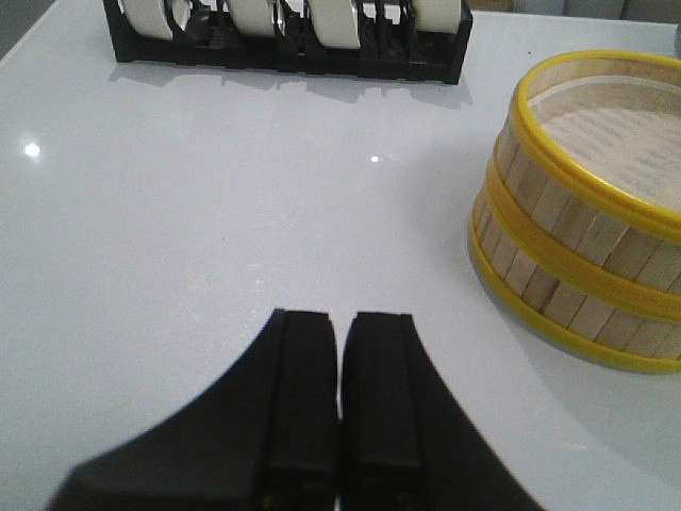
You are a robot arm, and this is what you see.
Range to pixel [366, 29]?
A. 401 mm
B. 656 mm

B

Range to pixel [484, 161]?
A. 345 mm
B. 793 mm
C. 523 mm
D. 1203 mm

C

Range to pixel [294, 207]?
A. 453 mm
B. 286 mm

A

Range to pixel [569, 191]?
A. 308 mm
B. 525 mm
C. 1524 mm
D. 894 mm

A

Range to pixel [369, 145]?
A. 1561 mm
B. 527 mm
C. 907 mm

B

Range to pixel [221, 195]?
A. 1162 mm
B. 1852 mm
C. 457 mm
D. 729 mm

C

